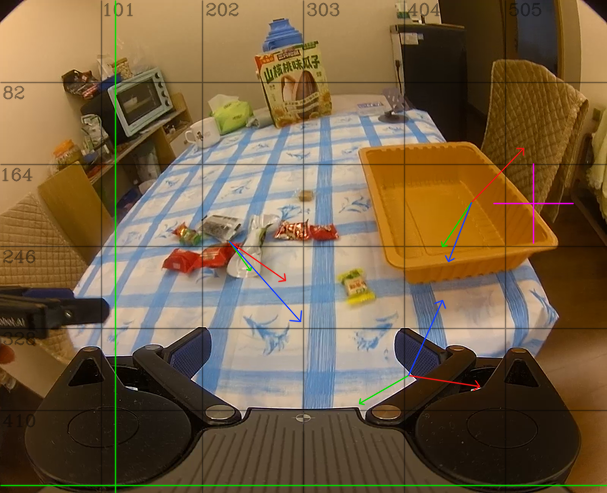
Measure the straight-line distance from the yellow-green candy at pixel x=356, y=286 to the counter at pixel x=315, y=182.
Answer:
270 mm
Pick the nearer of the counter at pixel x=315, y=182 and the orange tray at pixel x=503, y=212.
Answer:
The orange tray is nearer the lens.
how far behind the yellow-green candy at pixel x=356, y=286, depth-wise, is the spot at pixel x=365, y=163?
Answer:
By about 86 mm.
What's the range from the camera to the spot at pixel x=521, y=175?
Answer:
Looks like 707 mm.
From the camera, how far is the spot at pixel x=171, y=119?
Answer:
About 1330 mm.
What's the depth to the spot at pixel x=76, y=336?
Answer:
Depth: 360 mm.
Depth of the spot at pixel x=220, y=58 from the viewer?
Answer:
Approximately 1225 mm.
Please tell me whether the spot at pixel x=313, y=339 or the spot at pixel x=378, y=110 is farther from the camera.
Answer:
The spot at pixel x=378, y=110 is more distant.
